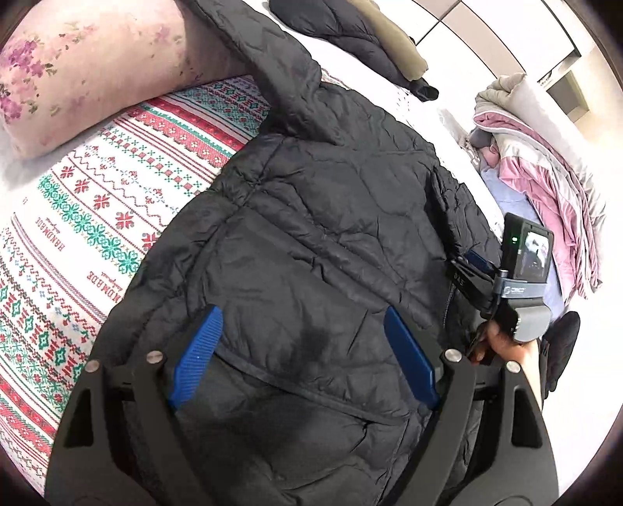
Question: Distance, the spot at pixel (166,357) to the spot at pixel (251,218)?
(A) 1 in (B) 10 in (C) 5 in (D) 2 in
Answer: C

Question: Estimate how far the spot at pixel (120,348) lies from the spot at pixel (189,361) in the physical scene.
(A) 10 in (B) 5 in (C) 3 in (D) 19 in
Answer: C

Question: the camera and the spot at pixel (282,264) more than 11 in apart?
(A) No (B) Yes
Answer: A

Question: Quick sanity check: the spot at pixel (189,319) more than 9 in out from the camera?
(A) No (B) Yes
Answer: A

